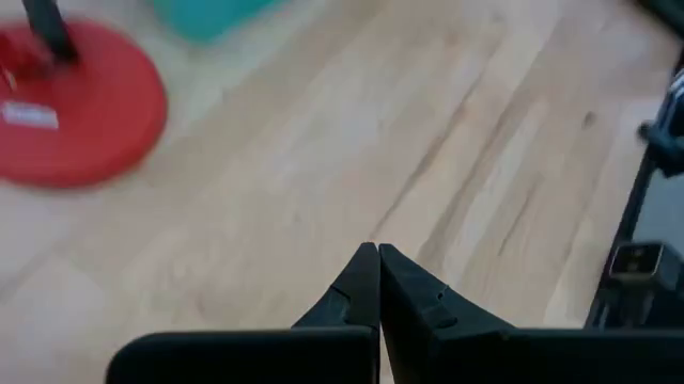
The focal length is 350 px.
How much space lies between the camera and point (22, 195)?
0.256 m

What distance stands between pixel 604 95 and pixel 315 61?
1.261 feet

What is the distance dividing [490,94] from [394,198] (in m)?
0.182

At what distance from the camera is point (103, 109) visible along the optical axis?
261 millimetres

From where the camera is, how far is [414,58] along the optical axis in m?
0.384

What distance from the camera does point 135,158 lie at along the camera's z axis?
0.278m

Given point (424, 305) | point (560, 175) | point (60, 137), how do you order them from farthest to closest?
point (560, 175) > point (60, 137) > point (424, 305)

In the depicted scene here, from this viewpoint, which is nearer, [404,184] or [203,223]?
[203,223]

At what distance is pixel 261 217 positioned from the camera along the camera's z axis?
298mm

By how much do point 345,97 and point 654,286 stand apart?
1.179 ft

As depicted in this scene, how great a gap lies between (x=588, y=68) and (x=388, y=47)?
28.6cm

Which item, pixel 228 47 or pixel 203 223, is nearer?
pixel 203 223

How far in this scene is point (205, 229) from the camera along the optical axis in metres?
0.283

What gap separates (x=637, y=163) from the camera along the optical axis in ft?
1.421

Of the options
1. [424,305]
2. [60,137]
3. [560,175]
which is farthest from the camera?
[560,175]

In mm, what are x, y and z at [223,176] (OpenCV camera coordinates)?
(-104, -17, 298)

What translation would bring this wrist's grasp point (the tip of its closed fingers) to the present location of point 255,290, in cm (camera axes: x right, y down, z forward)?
(-8.2, 5.8, 17.2)

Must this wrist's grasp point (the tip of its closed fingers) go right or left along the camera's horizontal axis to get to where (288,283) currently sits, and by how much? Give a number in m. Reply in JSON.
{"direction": "left", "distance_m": 0.058}

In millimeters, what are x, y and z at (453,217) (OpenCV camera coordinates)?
(109, 21, 346)

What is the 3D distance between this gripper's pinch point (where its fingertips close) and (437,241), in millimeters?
240

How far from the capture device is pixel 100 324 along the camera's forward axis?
0.817 ft

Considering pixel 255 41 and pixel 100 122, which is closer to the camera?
pixel 100 122

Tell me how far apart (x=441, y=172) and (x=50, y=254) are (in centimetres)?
33.9

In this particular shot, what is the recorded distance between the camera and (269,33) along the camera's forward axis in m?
0.344

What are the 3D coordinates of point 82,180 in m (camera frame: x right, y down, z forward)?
(-0.201, -0.012, 0.263)

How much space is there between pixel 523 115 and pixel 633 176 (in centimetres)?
16.5

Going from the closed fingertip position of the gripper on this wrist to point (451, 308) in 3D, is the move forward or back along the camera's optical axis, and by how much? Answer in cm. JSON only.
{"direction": "back", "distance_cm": 4.4}
